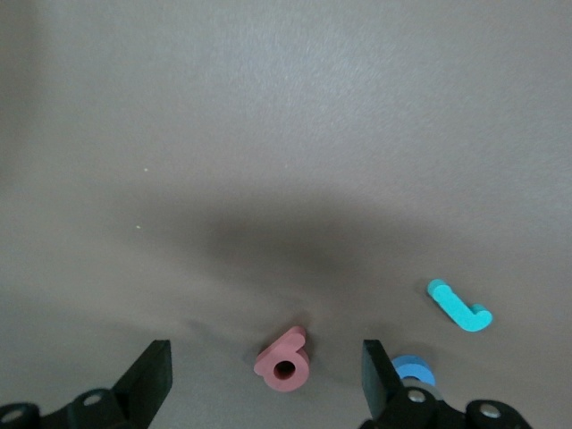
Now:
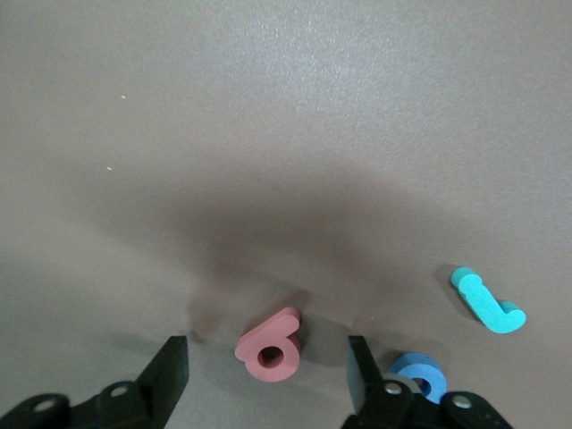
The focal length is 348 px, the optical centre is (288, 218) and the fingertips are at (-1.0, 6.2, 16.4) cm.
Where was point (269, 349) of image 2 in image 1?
[282, 363]
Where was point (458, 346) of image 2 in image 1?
[439, 345]
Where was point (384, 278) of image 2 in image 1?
[373, 293]
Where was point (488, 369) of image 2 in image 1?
[467, 363]
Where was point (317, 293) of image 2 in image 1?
[318, 311]
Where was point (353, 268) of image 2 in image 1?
[346, 286]
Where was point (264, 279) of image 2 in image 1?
[272, 304]
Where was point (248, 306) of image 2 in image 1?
[262, 328]
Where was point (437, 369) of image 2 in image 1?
[425, 367]
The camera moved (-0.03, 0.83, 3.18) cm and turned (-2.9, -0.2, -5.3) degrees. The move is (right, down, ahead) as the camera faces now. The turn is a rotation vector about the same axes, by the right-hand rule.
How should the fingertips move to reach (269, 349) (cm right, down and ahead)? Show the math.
In image 1: (282, 363)
Lens distortion: small
Without the rotation = (282, 363) rotated by (2.9, 0.2, 5.3) degrees = (271, 342)
Shift in y = 342 - 349 = -7 px, too small to triangulate
Depth: about 15.5 cm
Right of the camera = (x - centre x) * depth / focal length = (269 - 288) * 15.5 / 348 = -0.8 cm
Down from the camera = (y - centre y) * depth / focal length = (349 - 218) * 15.5 / 348 = 5.8 cm
Offset = (right, down, depth) - fingertips = (-0.8, 5.8, 15.5) - (-1.0, 6.2, 16.4) = (0.2, -0.4, -0.9) cm
Is that point where the fingertips would close? yes
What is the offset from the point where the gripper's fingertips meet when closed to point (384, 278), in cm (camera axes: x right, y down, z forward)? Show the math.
In image 1: (373, 293)
Lens distortion: small
Without the rotation = (373, 293) rotated by (2.9, 0.2, 5.3) degrees = (367, 282)
Shift in x = 367 - 384 = -17 px
Pixels from centre = 367 - 288 = 79 px
Depth = (focal length * move right - pixels from centre * move ahead) / shift = (348 * (-0.03) - 79 * 3.18) / (-17) = (-10.44 - 251.22) / (-17) = -261.66 / (-17) = 15.4 cm
Right of the camera = (x - centre x) * depth / focal length = (384 - 288) * 15.4 / 348 = 4.2 cm
Down from the camera = (y - centre y) * depth / focal length = (278 - 218) * 15.4 / 348 = 2.7 cm
Offset = (right, down, depth) - fingertips = (4.2, 2.7, 15.4) - (-1.0, 6.2, 16.4) = (5.2, -3.5, -1.0) cm
Is that point where the fingertips would close? no
